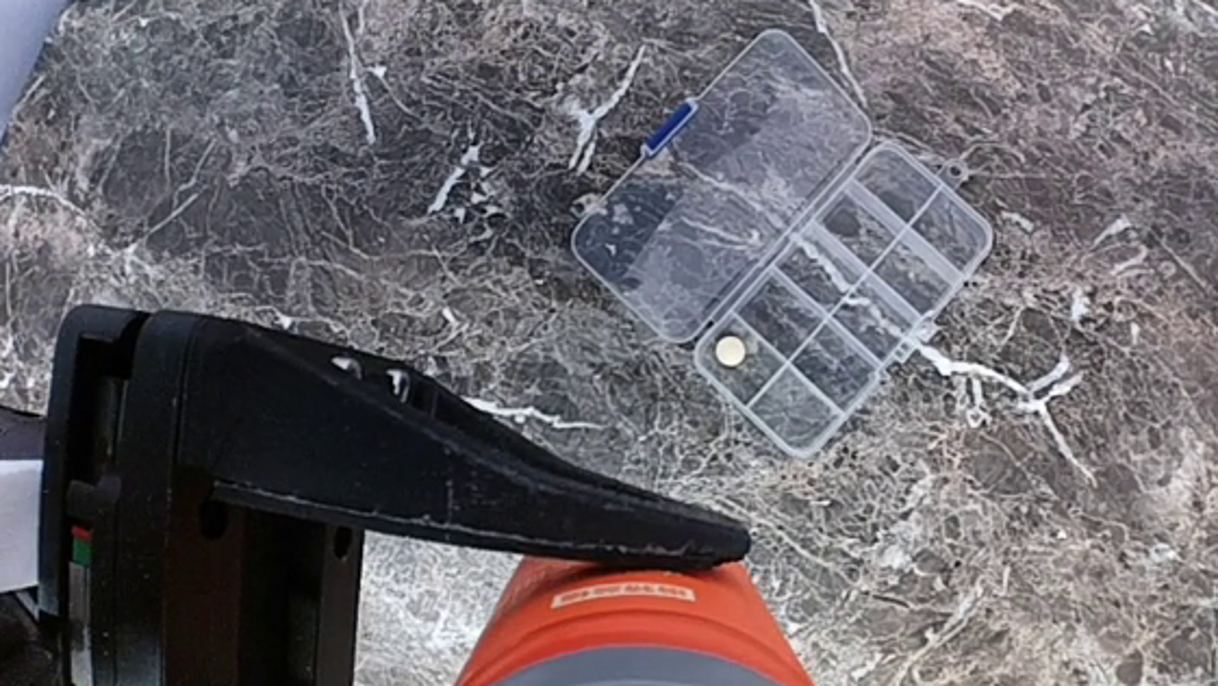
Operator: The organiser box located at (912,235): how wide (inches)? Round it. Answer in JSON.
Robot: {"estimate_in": 6}
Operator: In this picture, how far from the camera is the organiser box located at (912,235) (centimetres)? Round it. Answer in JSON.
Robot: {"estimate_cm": 30}
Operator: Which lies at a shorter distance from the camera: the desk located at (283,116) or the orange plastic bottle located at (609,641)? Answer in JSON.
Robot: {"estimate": "orange plastic bottle"}
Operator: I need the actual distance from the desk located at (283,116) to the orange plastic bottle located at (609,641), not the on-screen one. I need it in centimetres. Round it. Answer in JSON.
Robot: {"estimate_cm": 39}
